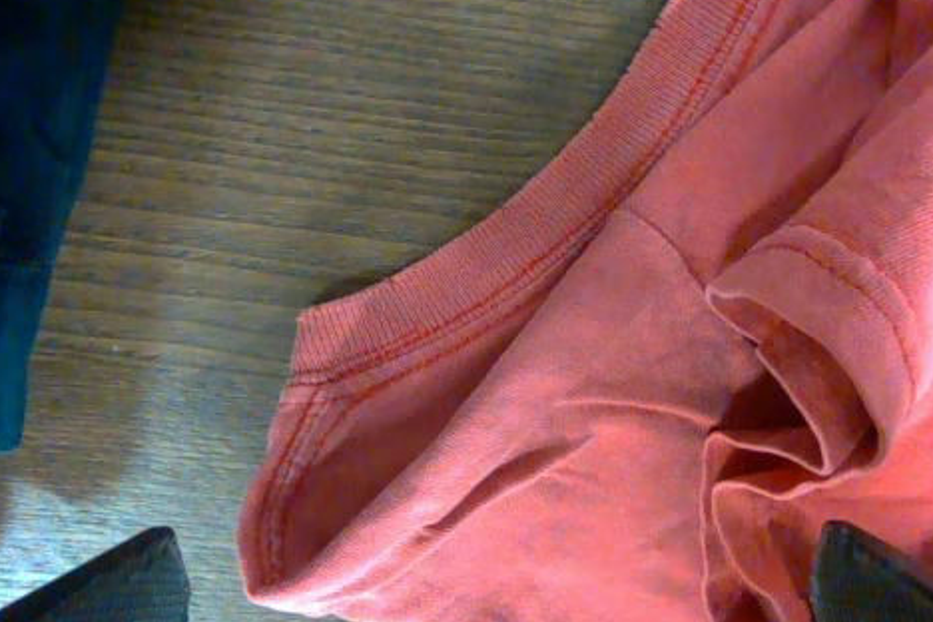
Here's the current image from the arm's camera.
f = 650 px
**If the dark garment at (20,22) were pushed to the right in the image, would it end up nearer the photo's centre?**
Yes

**If the dark garment at (20,22) were slid straight up to the top edge of the photo, would it still be in the left half?**
Yes

**To drag the red fabric at (778,327) away from the centre of the photo, which way should it be pulled, left or right?**
Right

**Turn this picture through a half turn: is the red fabric at (778,327) then on the right or left of it?**
Left

